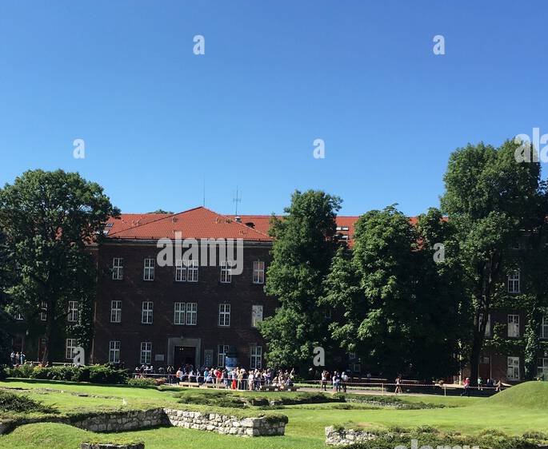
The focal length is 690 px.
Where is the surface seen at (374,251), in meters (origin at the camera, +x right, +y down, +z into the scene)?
(6.83, 1.93, 48.72)

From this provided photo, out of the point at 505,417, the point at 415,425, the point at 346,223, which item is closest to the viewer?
the point at 415,425

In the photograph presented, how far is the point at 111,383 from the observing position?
43.6 meters

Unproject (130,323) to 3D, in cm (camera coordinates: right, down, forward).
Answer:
(-1247, 859, 5863)

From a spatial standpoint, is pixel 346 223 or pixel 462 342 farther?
pixel 346 223

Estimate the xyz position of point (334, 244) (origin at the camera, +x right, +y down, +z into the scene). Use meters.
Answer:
(4.68, 1.67, 54.89)

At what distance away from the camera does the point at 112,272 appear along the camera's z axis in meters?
59.4

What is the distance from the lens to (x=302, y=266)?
53.2 metres

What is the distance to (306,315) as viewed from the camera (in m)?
51.6

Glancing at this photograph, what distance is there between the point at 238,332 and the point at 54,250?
1680 cm

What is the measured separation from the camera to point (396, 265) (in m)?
48.2

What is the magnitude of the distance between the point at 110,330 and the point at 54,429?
41.3 meters

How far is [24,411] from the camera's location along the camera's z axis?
68.7 ft

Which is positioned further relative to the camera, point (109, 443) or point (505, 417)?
point (505, 417)

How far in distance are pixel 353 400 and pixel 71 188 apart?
29853 mm

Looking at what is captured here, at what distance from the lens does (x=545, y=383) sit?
3609cm

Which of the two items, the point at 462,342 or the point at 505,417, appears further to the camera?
the point at 462,342

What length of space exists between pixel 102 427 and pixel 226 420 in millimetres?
4262

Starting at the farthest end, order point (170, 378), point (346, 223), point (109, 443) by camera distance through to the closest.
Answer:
1. point (346, 223)
2. point (170, 378)
3. point (109, 443)

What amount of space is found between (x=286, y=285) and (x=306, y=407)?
20949mm

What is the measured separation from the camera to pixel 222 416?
23.5m

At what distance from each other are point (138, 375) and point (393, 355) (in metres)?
19.3

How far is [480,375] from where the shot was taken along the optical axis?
59.6 meters
